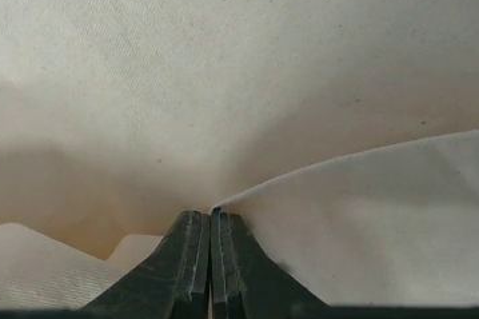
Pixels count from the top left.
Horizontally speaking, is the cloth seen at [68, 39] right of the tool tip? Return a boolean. False
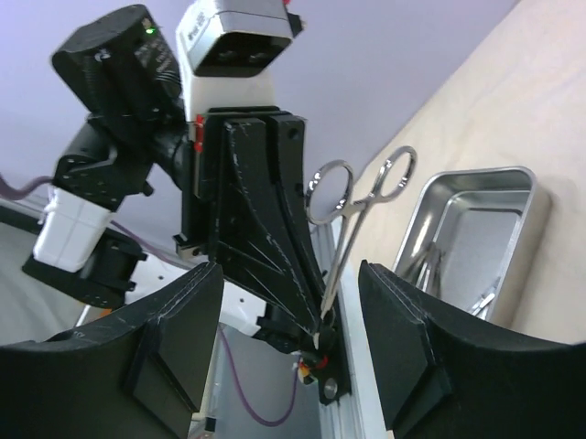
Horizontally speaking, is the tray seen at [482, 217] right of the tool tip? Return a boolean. True
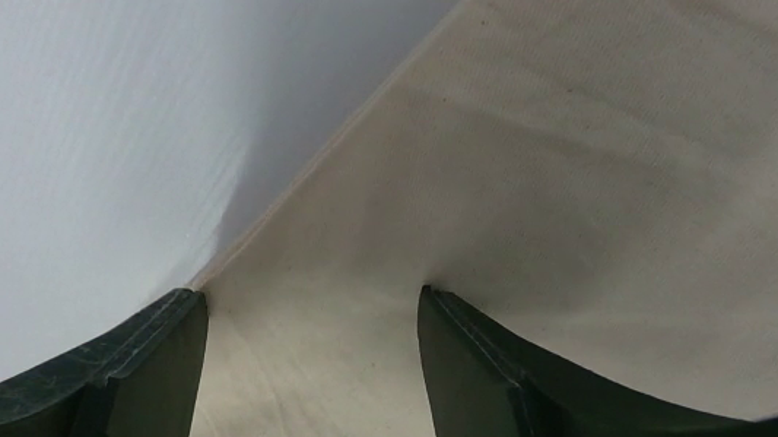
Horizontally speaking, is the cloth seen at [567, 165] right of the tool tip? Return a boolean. True
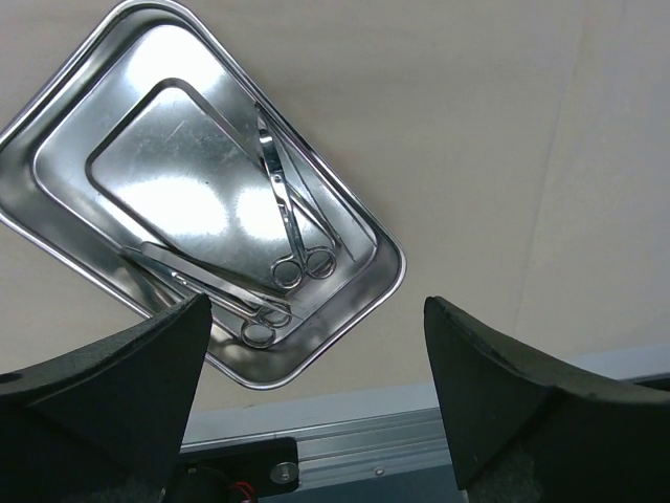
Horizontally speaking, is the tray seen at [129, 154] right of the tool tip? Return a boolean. False
